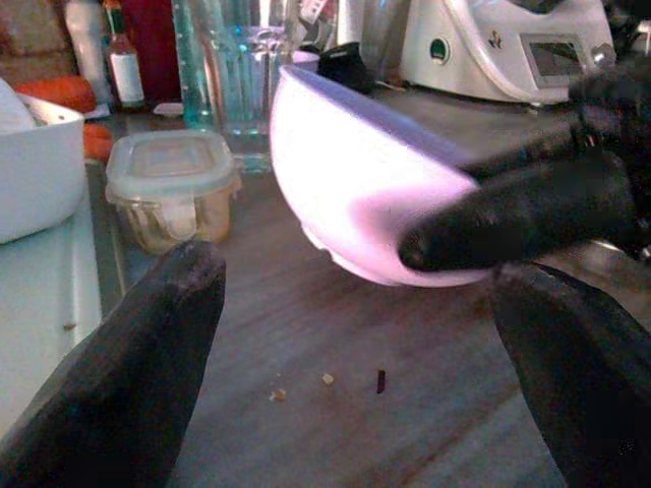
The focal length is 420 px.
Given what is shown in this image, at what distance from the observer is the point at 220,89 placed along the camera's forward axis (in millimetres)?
312

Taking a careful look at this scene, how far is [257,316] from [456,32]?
1.835 feet

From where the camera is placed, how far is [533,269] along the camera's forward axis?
0.088 meters

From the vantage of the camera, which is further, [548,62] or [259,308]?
[548,62]

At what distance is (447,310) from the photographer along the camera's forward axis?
8.09 inches

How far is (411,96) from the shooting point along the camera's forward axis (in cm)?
64.2

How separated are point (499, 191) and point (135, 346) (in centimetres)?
9.6

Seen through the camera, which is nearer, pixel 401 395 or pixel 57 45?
pixel 401 395

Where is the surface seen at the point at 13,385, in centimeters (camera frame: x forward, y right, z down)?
(15.1, -11.7, 5.2)

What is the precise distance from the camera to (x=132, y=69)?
18.02 inches

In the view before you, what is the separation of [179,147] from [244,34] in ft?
0.340

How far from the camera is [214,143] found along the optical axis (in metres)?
0.268

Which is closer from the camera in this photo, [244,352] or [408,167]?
[408,167]

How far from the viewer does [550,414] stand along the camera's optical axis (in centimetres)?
7.7

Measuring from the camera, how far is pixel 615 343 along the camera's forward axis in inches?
2.49

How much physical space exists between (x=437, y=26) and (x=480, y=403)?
23.79 inches

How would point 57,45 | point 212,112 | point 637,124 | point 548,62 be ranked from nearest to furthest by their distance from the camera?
point 637,124, point 212,112, point 57,45, point 548,62

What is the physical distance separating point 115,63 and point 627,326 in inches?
20.60

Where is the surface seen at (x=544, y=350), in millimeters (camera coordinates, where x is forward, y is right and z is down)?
(78, 41, 20)

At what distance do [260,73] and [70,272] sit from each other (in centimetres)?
18.7

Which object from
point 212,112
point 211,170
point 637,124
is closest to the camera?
point 637,124

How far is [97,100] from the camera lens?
0.467m

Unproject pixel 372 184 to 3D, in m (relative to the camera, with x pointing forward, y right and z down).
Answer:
(0.140, 0.014, -0.020)
